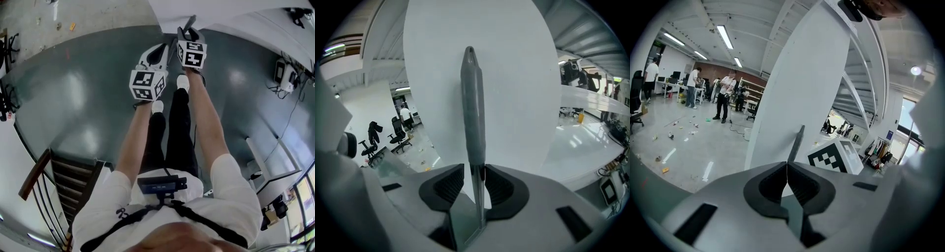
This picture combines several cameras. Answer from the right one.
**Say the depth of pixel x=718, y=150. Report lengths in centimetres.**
111.0 cm.

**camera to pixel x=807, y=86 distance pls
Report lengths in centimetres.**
17.6 cm.

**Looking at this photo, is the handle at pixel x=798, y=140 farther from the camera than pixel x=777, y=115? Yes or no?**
Yes.

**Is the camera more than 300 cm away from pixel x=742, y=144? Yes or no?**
No.

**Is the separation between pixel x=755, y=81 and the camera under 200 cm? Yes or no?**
No.

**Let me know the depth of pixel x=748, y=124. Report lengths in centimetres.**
271.6 cm.

